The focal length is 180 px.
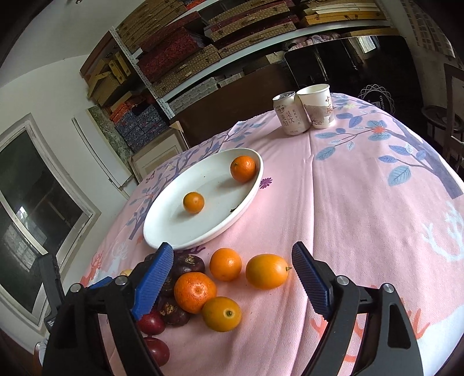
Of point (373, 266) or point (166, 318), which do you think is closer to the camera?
point (373, 266)

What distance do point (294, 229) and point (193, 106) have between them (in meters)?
1.197

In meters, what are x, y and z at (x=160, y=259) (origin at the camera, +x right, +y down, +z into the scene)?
(-0.043, 0.037, 0.094)

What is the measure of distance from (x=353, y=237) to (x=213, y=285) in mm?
152

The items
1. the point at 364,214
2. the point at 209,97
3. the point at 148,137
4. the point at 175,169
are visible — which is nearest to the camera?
the point at 364,214

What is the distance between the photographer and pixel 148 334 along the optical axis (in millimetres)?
151

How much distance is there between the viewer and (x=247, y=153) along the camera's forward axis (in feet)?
1.100

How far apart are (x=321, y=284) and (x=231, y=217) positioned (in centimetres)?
15.4

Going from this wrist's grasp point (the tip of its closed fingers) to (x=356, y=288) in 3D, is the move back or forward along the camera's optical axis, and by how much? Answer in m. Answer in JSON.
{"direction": "back", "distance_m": 0.069}

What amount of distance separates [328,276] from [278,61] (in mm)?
1260

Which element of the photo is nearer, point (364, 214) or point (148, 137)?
point (364, 214)

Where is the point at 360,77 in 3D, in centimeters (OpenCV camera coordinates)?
(158.7, -149.9, 140.1)

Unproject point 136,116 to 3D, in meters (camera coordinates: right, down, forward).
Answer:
(-0.852, -0.716, 1.295)

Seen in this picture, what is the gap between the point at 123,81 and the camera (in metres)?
1.062

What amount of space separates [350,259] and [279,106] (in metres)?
0.314

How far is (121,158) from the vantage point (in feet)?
4.620

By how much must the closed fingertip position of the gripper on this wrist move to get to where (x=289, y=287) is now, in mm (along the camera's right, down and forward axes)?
(52, 49, 18)

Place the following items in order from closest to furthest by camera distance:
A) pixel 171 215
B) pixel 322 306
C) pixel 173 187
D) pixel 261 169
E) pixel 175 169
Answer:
pixel 322 306 → pixel 261 169 → pixel 171 215 → pixel 173 187 → pixel 175 169

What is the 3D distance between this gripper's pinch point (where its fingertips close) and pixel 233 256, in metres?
0.061

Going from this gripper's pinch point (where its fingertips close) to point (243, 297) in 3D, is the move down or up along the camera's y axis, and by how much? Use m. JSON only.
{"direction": "down", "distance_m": 0.067}

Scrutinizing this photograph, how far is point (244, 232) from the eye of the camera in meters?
0.234

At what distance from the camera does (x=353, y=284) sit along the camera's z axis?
6.3cm

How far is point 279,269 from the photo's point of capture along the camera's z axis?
5.74 inches

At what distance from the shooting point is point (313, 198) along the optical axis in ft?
0.691

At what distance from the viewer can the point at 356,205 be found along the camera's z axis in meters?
0.165

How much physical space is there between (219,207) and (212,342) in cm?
20.7

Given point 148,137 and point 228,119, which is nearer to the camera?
point 228,119
